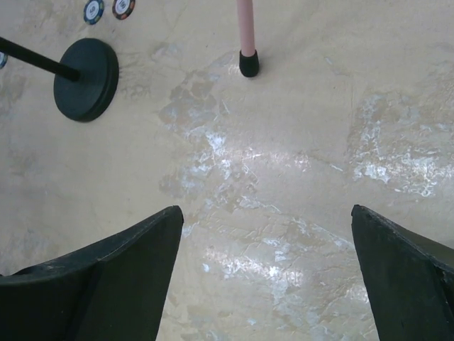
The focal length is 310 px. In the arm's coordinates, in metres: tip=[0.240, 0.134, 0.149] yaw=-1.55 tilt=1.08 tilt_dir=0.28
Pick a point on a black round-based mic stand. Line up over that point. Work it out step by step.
Black round-based mic stand: pixel (87, 70)
Spot straight below the gripper: (334, 233)
Offset right in the picture ~ -0.306 m
Offset up in the picture ~ 0.213 m
Picture right, in the arm's axes = (cos(yaw), sin(yaw)) = (cos(-1.55), sin(-1.55)) = (0.021, -1.000)
Picture up, in the arm's axes = (-sin(yaw), cos(yaw)) = (1.000, 0.021)
Move = offset right * picture right + offset up * picture up = -0.306 * (0.021, -1.000) + 0.213 * (1.000, 0.021) = (0.207, 0.310) m
Target = tip + move = (0.240, 0.134) + (0.207, 0.310) = (0.447, 0.444) m
Distance to move = sqrt(0.207**2 + 0.310**2) = 0.373 m
Lined up already (within 0.02 m)? 0.373 >= 0.02, so no
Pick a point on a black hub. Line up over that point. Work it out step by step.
Black hub: pixel (85, 95)
Spot straight below the gripper: (334, 233)
Offset right in the picture ~ -0.309 m
Offset up in the picture ~ 0.180 m
Picture right, in the arm's axes = (cos(yaw), sin(yaw)) = (cos(-1.55), sin(-1.55)) = (0.021, -1.000)
Picture up, in the arm's axes = (-sin(yaw), cos(yaw)) = (1.000, 0.021)
Move = offset right * picture right + offset up * picture up = -0.309 * (0.021, -1.000) + 0.180 * (1.000, 0.021) = (0.174, 0.313) m
Target = tip + move = (0.240, 0.134) + (0.174, 0.313) = (0.414, 0.447) m
Distance to move = sqrt(0.174**2 + 0.313**2) = 0.358 m
Lined up already (within 0.02 m)? 0.358 >= 0.02, so no
